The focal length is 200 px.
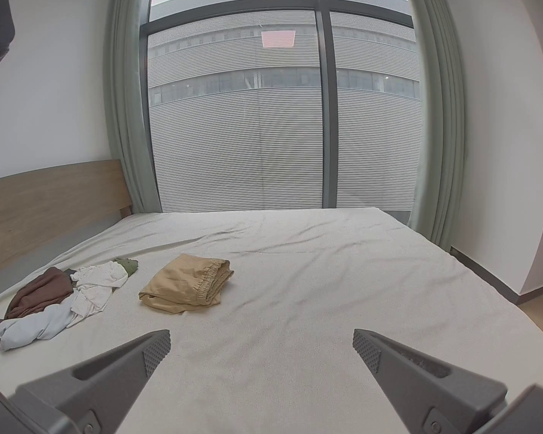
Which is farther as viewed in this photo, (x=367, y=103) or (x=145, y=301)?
(x=367, y=103)

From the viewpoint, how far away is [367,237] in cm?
88.0

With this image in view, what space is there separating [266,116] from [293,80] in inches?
13.44

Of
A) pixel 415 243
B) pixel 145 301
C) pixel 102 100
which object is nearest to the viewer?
pixel 145 301

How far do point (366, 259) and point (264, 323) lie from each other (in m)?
0.467

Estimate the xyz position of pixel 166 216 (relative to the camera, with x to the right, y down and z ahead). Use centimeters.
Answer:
(-77.9, -1.6, 135.2)

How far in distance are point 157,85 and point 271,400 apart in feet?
6.451

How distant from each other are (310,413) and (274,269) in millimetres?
450

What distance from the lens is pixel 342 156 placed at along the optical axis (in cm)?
133.7

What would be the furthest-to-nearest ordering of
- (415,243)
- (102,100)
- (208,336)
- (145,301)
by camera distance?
1. (102,100)
2. (415,243)
3. (145,301)
4. (208,336)

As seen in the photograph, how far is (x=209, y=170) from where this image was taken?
1.482 meters

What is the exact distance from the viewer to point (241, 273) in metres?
0.623

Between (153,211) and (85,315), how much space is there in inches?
47.08

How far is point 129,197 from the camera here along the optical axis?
1.399 meters

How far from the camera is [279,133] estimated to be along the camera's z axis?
1416mm

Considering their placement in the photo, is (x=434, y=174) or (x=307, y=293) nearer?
(x=307, y=293)

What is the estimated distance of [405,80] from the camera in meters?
1.139

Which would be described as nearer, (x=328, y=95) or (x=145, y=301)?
(x=145, y=301)

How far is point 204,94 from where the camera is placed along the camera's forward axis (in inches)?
52.52

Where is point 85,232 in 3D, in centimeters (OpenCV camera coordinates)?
(-119.5, 7.6, 96.2)

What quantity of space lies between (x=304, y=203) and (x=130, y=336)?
4.532ft

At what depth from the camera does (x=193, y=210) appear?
1557 mm

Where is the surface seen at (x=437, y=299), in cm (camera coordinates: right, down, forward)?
(47.9, 22.4, 43.6)
